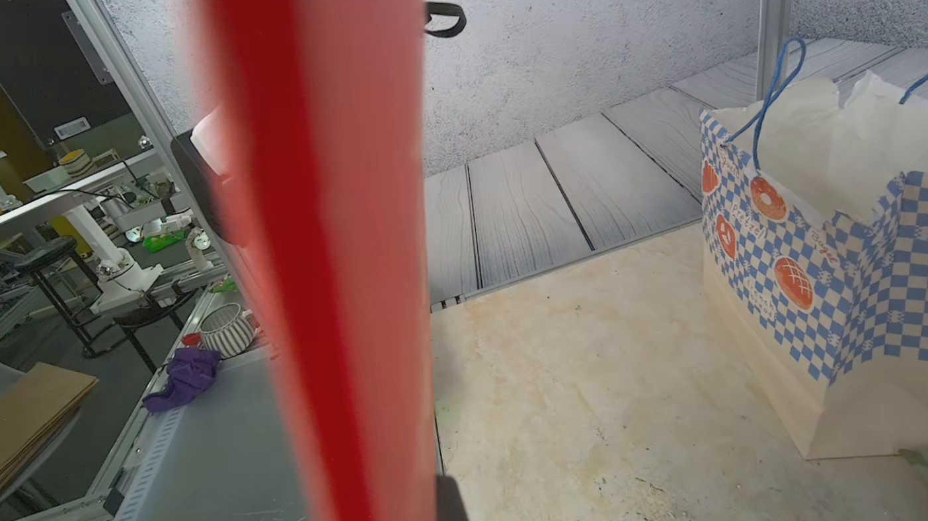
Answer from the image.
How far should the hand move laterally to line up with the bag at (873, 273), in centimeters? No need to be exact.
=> right: 35
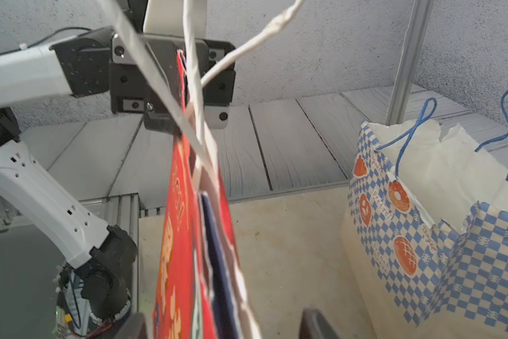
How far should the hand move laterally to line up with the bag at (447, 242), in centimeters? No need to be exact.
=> right: 25
